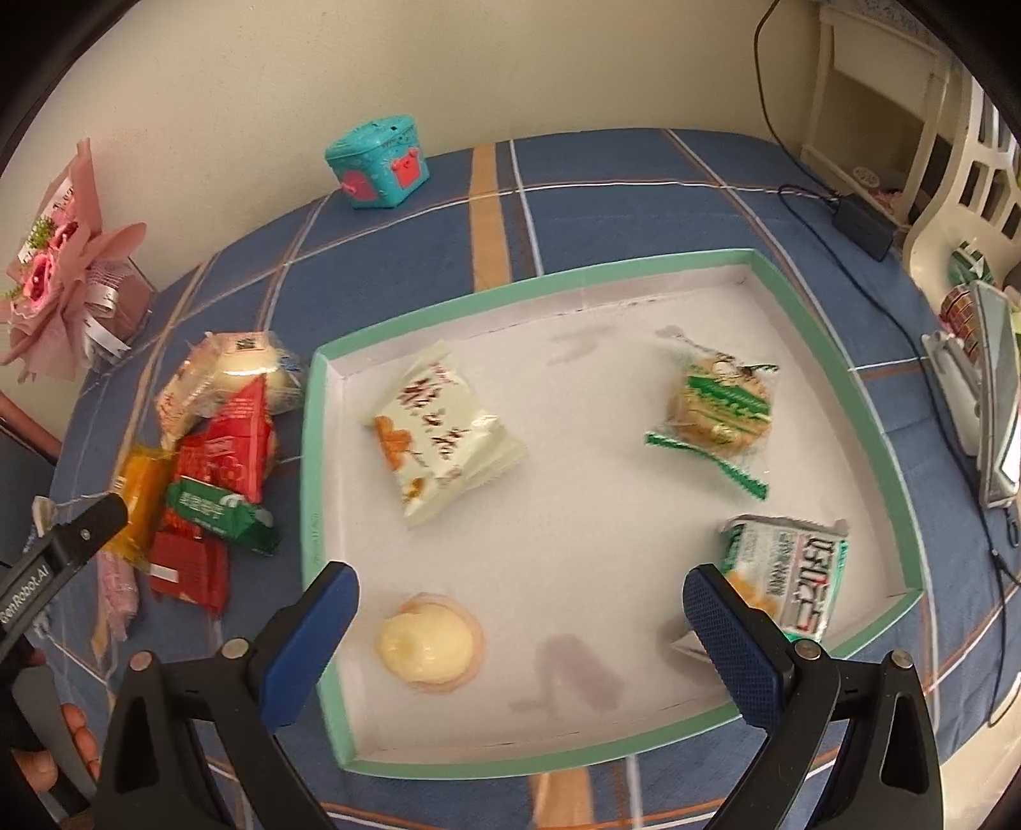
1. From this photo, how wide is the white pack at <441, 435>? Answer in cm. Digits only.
5.5
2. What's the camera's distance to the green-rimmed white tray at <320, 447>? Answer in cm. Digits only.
19.4
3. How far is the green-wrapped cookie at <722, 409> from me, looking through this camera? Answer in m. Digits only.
0.163
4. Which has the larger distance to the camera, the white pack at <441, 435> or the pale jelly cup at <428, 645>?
white pack
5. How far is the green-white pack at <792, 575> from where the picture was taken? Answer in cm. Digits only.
12.0
